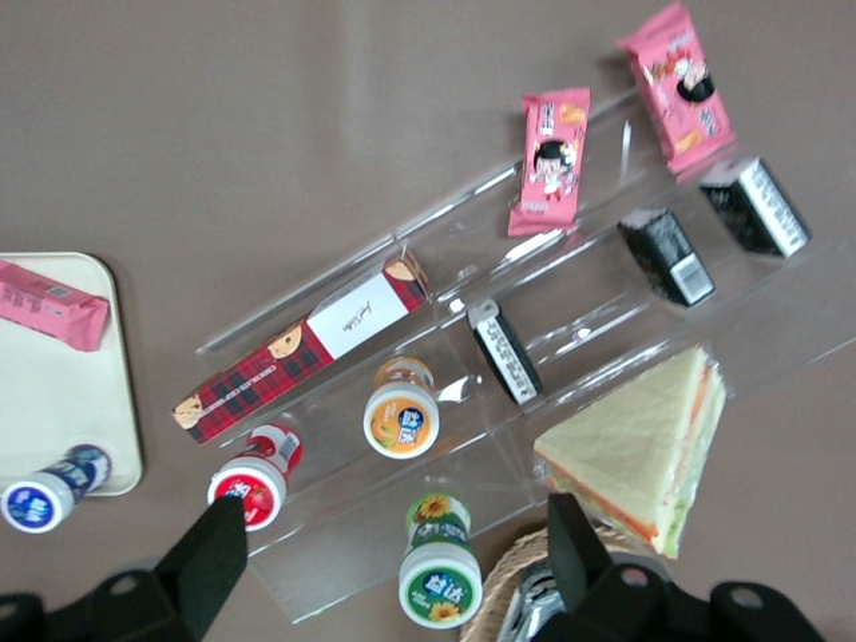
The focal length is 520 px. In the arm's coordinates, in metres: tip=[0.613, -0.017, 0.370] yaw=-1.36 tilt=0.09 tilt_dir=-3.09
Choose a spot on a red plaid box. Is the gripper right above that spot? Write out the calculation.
Red plaid box: at (301, 351)
Spot straight below the gripper: (430, 295)
Offset right in the picture ≈ -0.104 m
Offset up in the picture ≈ -0.027 m
Picture right, in the arm's axes = (cos(yaw), sin(yaw)) = (cos(-1.36), sin(-1.36)) = (0.209, -0.978)
Picture up, in the arm's axes = (-sin(yaw), cos(yaw)) = (0.978, 0.209)
Move = offset right × picture right + offset up × picture up = -0.104 × (0.209, -0.978) + (-0.027) × (0.978, 0.209) = (-0.048, 0.096) m
Target = tip + move = (0.613, -0.017) + (-0.048, 0.096) = (0.565, 0.079) m
Distance to move = √((-0.048)² + 0.096²) = 0.107 m
Lined up (within 0.02 m)? 0.107 ≥ 0.02, so no
